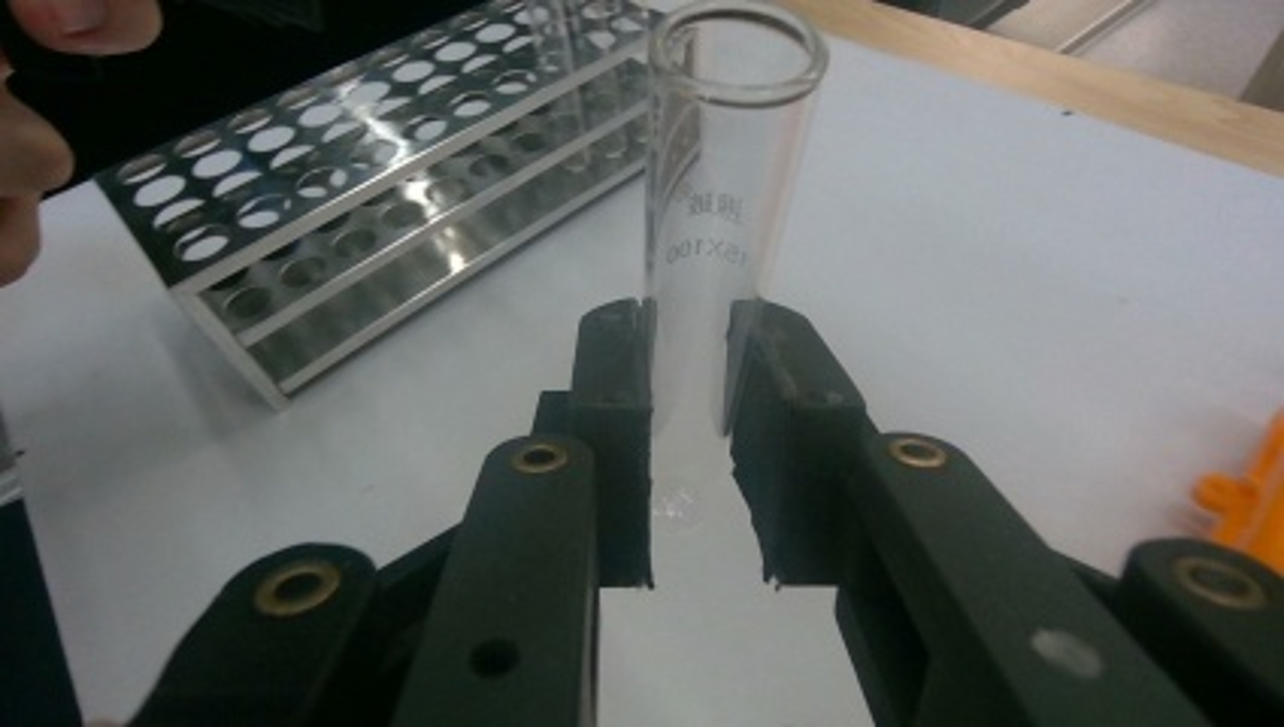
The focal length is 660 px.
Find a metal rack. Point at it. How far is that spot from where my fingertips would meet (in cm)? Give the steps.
Where the fingertips would meet: pixel (693, 401), depth ≈ 11.2 cm
Metal rack: pixel (340, 201), depth ≈ 24.5 cm
Forward = object depth − fingertip depth = 24.5 − 11.2 = 13.3 cm
Right of the fingertips ≈ -12.1 cm
Down from the fingertips ≈ -6.7 cm
Distance = √(forward² + right² + down²) = √(13.3² + (-12.1)² + (-6.7)²) = 19.2 cm
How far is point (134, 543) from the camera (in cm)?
24.2
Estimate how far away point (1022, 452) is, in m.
0.23
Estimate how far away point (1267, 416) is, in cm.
22.8
